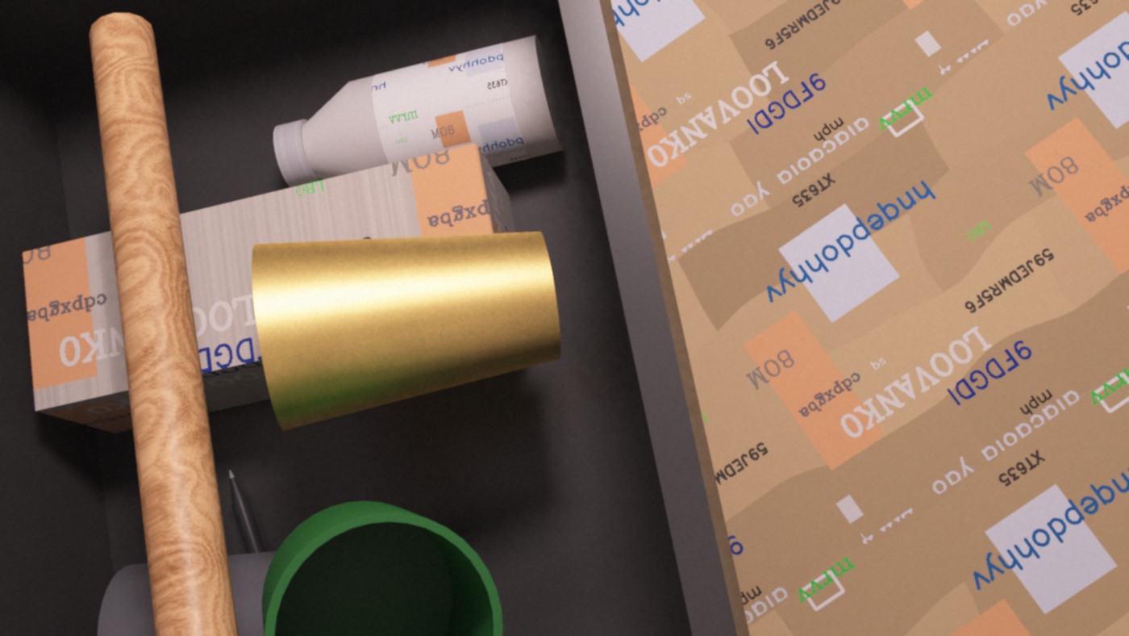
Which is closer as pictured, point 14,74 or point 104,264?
point 104,264

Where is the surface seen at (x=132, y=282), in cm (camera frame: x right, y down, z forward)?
(-15.3, -1.3, 45.4)

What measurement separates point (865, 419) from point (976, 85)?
0.529 ft

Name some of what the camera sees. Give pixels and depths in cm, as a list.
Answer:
- bottle (430,115): 56.3 cm

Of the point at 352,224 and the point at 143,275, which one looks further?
the point at 352,224

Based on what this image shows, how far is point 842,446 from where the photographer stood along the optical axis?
1.867 feet

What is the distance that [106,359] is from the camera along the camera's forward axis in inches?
21.50

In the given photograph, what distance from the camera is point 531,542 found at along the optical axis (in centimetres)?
57.9

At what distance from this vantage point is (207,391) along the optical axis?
0.569 meters

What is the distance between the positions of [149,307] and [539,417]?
0.654ft

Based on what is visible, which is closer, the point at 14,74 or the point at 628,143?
the point at 628,143

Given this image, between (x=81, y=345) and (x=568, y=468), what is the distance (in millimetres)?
219

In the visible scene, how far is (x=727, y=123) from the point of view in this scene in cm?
60.0

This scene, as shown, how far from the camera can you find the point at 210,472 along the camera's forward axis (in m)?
0.429

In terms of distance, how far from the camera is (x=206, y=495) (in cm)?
42.1

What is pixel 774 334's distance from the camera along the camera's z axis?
581mm

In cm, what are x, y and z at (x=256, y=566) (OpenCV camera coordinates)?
(-12.9, 10.4, 53.6)

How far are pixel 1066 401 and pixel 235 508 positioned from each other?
0.377m
